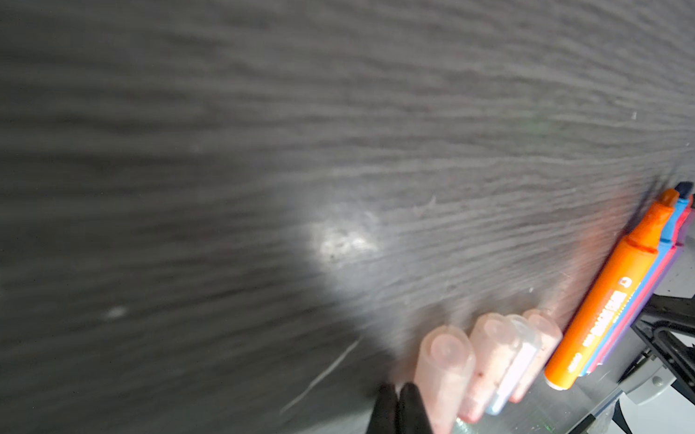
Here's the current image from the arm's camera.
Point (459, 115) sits 5.6 centimetres from the camera.
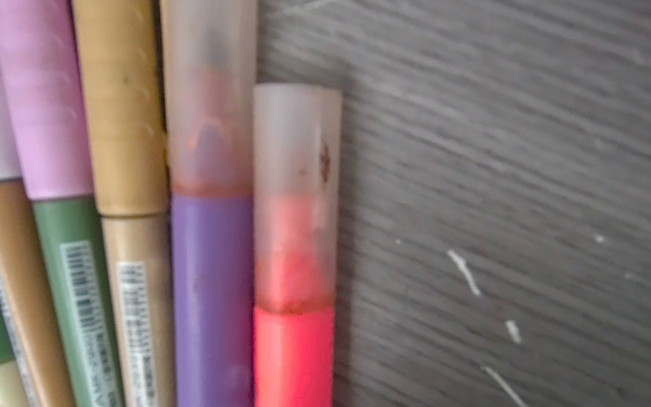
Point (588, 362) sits 8.4 centimetres from the camera.
